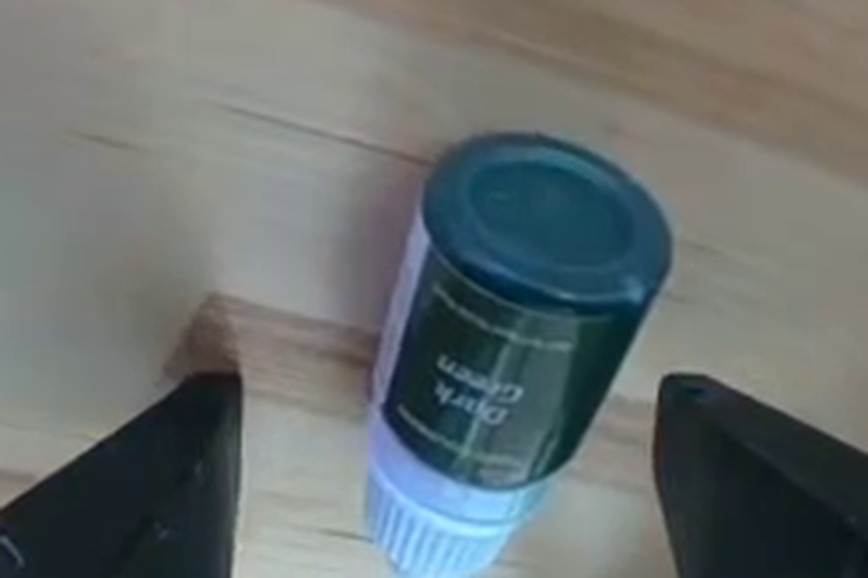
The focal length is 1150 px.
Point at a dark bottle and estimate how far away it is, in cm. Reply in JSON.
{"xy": [498, 348], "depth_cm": 8.2}
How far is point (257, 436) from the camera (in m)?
0.11
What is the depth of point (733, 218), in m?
0.10
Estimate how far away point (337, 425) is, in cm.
11.1
